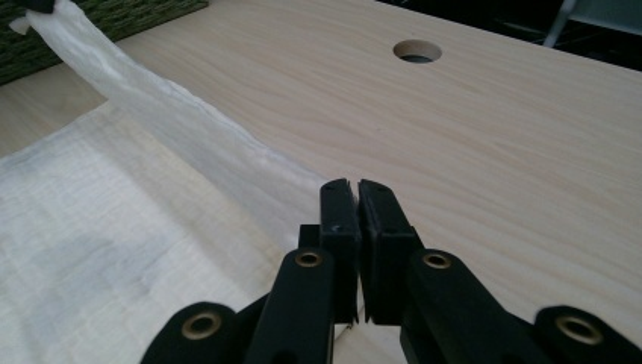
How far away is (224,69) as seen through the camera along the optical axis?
13.12 inches

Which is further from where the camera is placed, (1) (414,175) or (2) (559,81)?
(2) (559,81)

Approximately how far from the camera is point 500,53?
32.9 cm

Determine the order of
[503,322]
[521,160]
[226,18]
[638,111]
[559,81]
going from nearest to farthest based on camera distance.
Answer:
1. [503,322]
2. [521,160]
3. [638,111]
4. [559,81]
5. [226,18]

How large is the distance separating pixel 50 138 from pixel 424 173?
30.3 cm

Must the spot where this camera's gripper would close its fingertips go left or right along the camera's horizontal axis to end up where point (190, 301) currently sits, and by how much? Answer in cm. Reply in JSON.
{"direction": "left", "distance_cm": 7.9}

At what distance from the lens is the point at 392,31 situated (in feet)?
1.220

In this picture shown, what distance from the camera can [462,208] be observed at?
208 millimetres

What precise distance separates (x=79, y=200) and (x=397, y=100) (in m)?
0.256

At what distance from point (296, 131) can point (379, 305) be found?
205 millimetres

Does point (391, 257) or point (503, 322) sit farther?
point (391, 257)

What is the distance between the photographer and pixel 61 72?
13.60 inches

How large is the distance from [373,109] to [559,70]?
0.611 feet

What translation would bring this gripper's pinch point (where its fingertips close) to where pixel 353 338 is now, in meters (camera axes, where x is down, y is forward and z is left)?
(0.071, 0.049, -0.007)

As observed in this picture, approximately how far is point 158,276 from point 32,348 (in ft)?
0.210

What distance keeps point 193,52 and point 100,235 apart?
0.232 meters

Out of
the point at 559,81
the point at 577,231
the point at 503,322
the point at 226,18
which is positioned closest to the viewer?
the point at 503,322

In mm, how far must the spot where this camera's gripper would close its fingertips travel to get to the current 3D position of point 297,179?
24

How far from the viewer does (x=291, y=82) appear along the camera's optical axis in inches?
12.21

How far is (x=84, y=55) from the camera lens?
0.711 ft

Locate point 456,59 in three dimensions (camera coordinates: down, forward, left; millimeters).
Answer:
(-121, 326, -135)

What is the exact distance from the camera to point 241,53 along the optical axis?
1.155ft

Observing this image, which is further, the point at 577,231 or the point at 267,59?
the point at 267,59

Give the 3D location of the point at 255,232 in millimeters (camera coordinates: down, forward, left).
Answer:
(31, 204, 40)

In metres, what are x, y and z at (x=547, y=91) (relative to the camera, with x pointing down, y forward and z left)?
(-0.078, 0.284, -0.197)

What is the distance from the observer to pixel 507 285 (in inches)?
6.87

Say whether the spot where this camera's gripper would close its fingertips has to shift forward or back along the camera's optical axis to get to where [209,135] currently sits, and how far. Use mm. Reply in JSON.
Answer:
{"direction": "forward", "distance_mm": 55}
